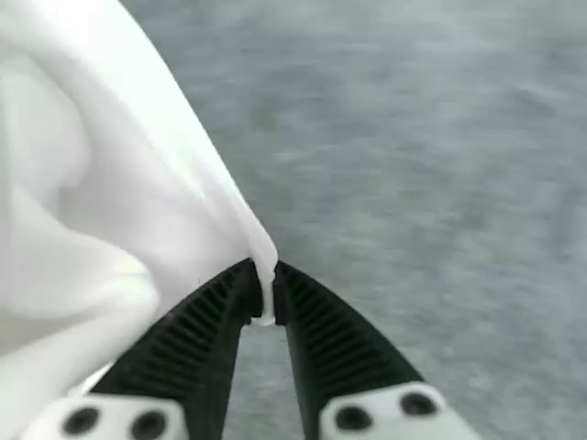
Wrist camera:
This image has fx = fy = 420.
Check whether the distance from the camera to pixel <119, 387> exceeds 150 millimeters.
no
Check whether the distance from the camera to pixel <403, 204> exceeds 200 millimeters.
no
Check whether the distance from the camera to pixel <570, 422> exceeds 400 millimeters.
no
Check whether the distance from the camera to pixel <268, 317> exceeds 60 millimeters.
yes
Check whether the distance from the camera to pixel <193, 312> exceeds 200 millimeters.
no
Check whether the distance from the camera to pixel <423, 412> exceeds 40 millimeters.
yes
